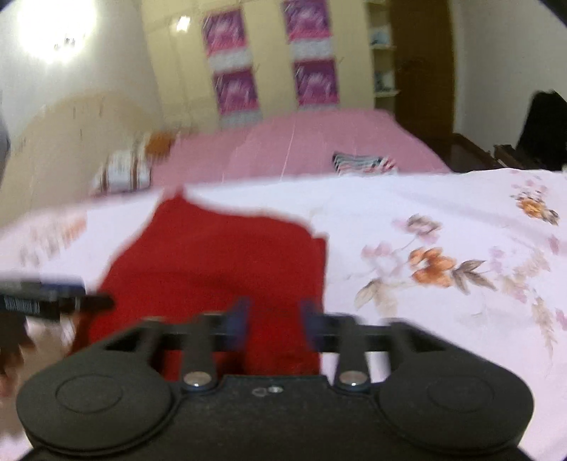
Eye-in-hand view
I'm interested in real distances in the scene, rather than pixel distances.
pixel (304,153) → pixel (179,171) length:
0.68 meters.
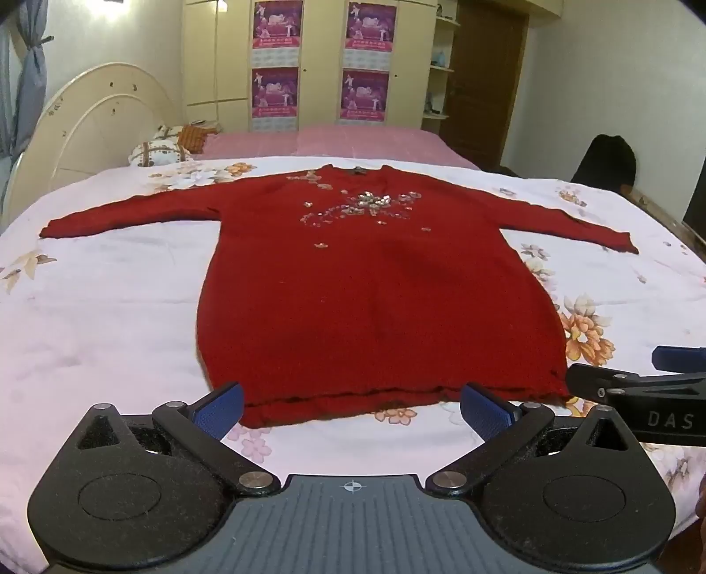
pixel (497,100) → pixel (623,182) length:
1.77 meters.
